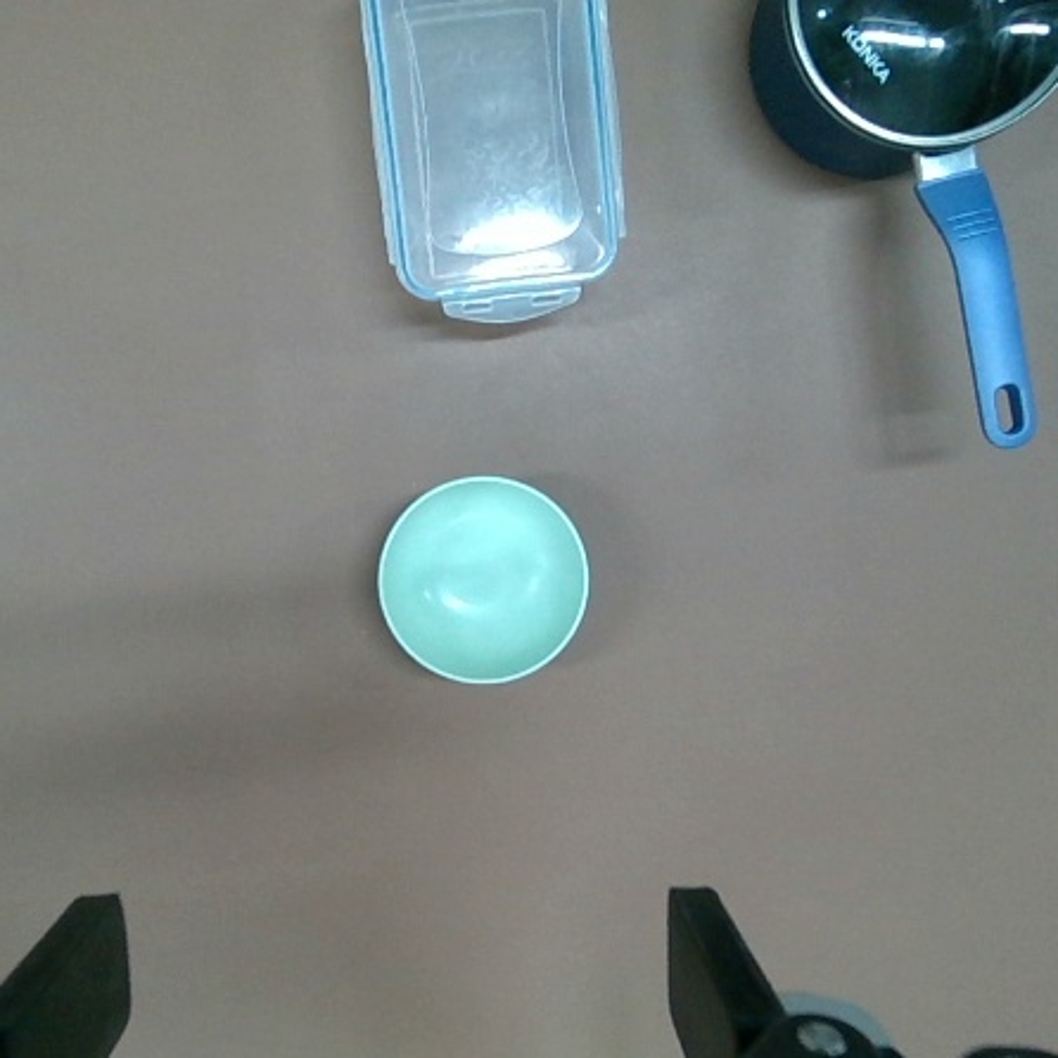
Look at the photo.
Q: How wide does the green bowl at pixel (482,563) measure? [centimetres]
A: 13.8 centimetres
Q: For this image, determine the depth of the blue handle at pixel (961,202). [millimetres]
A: 521 millimetres
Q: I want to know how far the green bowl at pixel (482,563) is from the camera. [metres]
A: 0.623 metres
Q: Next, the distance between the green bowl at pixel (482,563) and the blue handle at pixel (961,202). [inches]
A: 14.0 inches
